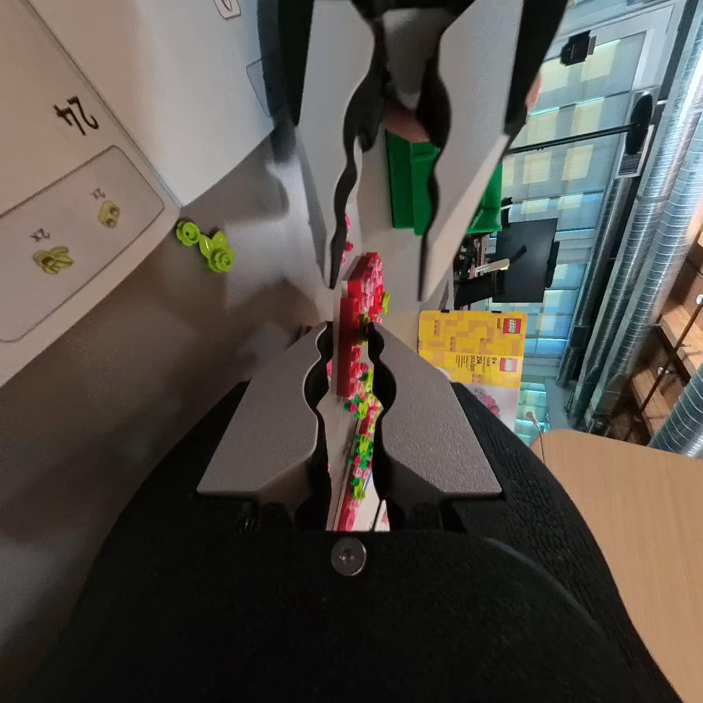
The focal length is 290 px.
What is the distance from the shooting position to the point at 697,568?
0.287 m

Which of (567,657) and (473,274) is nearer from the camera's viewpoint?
(567,657)

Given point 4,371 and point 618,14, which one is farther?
point 618,14

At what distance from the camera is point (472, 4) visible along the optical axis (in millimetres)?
97

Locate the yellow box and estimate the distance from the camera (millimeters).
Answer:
(471, 348), 417 millimeters

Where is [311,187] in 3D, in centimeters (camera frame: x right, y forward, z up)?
(-1.7, 12.2, 6.8)

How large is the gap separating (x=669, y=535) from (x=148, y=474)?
46.5 cm

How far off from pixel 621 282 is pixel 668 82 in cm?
249.0

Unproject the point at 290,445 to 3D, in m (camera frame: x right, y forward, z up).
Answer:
(-0.015, 0.075, -0.024)

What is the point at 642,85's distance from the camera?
13.286 ft

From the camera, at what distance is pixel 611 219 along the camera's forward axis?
193.93 inches

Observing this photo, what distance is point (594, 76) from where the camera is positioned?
4221 millimetres

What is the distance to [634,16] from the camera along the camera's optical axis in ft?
12.150

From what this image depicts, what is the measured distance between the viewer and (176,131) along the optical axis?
0.096 metres

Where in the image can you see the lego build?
(352, 342)

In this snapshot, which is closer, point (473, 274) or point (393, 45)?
point (393, 45)

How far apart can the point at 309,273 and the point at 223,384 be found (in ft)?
0.276

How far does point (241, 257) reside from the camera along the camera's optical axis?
0.127m

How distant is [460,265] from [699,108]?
3069 millimetres
